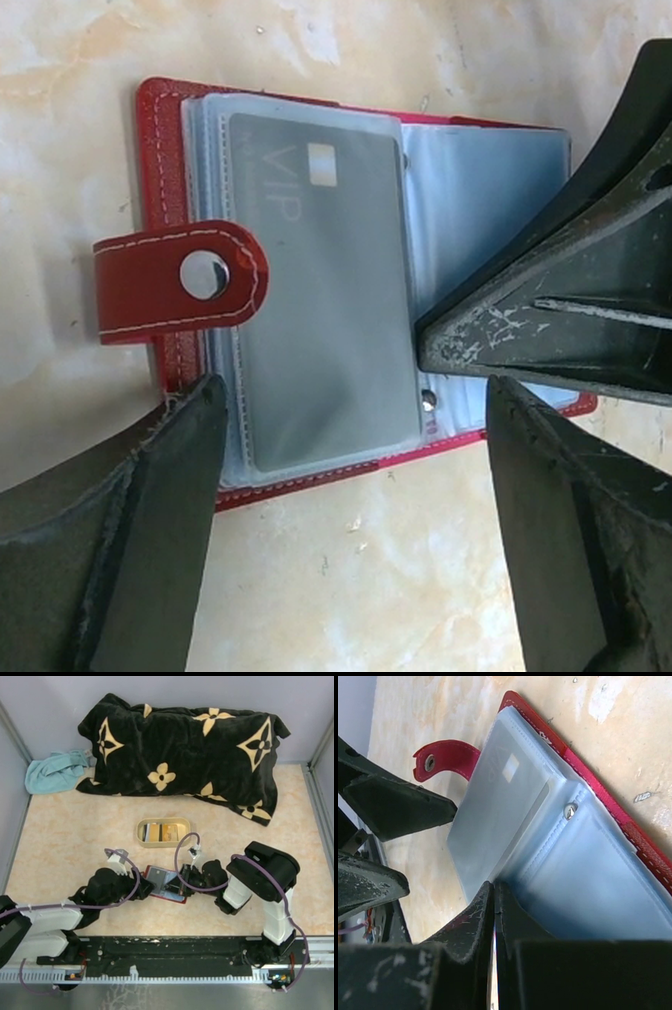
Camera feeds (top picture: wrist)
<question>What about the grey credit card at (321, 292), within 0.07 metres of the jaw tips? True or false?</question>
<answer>true</answer>
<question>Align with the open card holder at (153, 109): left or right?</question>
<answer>left</answer>
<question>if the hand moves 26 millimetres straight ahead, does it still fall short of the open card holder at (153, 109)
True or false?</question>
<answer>true</answer>
